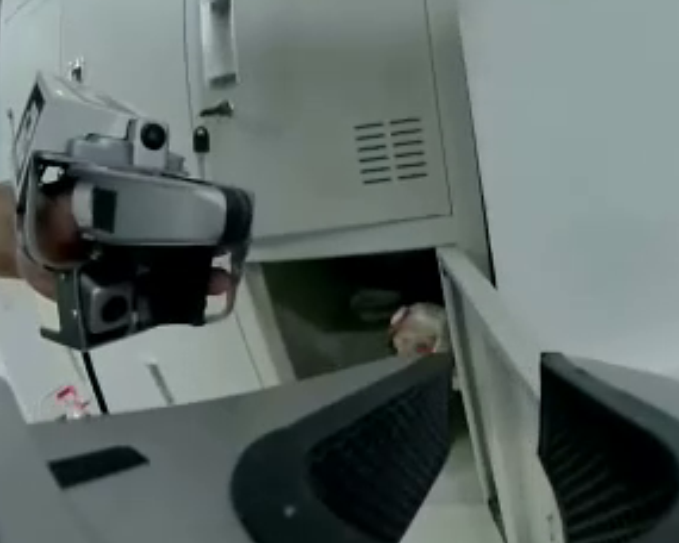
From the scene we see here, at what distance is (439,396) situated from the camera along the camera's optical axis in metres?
0.108

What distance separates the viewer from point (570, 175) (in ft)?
0.821

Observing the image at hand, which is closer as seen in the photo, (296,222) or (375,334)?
(296,222)

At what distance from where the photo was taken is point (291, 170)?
1.275 feet

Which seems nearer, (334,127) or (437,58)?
(437,58)

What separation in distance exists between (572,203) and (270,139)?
312mm

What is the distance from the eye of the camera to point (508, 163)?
27.0cm

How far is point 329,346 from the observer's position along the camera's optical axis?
0.607m

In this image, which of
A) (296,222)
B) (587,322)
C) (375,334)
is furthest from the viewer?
(375,334)

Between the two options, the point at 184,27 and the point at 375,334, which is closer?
the point at 184,27

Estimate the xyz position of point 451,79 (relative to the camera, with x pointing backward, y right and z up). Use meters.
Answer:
(-0.290, 0.093, 0.174)

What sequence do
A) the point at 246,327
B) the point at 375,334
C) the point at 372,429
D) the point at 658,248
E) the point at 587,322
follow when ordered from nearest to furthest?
the point at 372,429 → the point at 658,248 → the point at 587,322 → the point at 246,327 → the point at 375,334

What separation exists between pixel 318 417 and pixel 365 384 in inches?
0.82

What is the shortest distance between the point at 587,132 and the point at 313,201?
0.280 metres

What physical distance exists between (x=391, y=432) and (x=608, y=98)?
0.291 metres

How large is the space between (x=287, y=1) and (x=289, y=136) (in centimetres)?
14.2

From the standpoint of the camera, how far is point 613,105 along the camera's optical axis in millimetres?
212

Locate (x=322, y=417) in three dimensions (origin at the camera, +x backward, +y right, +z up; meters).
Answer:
(-0.083, -0.005, -0.032)

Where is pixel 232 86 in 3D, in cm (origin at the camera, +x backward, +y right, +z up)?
(-38.4, -12.9, 19.1)

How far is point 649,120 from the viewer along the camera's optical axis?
7.94 inches

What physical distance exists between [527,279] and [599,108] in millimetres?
169

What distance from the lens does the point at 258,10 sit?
1.120ft

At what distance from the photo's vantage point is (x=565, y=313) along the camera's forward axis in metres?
0.298
